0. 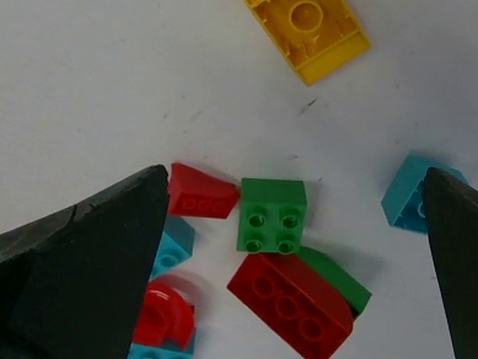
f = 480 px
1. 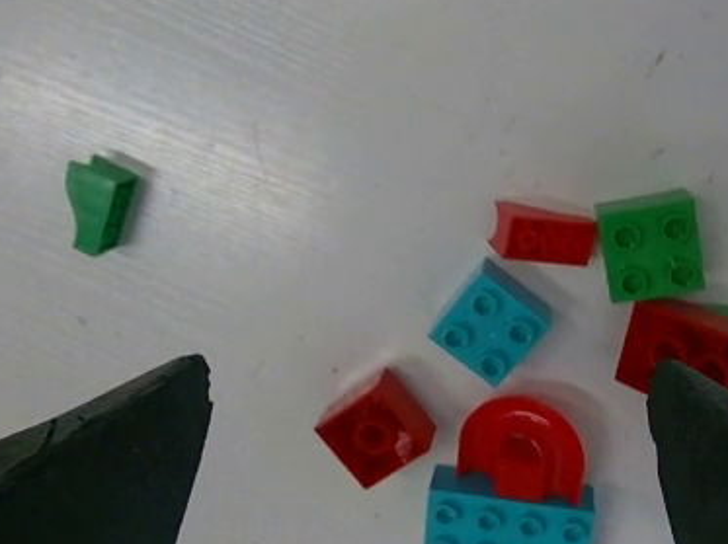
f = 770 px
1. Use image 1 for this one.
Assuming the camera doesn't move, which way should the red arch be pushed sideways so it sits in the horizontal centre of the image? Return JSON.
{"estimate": "left"}
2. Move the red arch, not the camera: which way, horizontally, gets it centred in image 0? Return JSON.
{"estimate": "right"}
